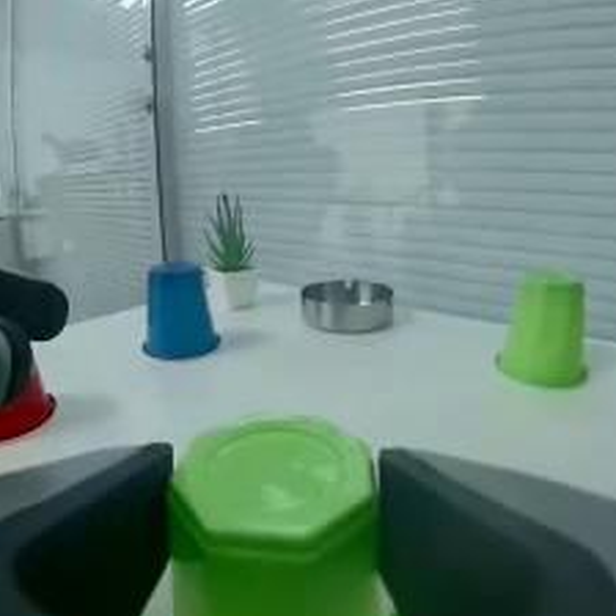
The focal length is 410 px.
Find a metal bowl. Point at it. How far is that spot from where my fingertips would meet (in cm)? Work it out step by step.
Where the fingertips would meet: pixel (246, 445), depth ~ 10.7 cm
Metal bowl: pixel (345, 306), depth ~ 38.8 cm
Forward = object depth - fingertip depth = 38.8 - 10.7 = 28.1 cm
Right of the fingertips ~ 7.6 cm
Down from the fingertips ~ 0.1 cm
Total distance = sqrt(forward**2 + right**2 + down**2) = sqrt(28.1**2 + 7.6**2 + 0.1**2) = 29.1 cm
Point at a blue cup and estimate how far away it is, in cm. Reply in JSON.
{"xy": [180, 317], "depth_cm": 34.3}
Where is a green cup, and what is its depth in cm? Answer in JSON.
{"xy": [545, 342], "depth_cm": 26.2}
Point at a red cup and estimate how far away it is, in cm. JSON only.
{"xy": [31, 411], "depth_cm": 22.9}
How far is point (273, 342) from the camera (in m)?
0.38
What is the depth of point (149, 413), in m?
0.26
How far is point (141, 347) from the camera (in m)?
0.37
